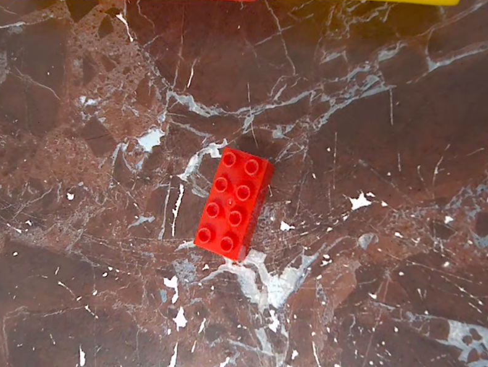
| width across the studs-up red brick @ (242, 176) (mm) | 34 |
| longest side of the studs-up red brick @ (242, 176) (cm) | 6.2 |
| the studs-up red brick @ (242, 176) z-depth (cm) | 27.0 |
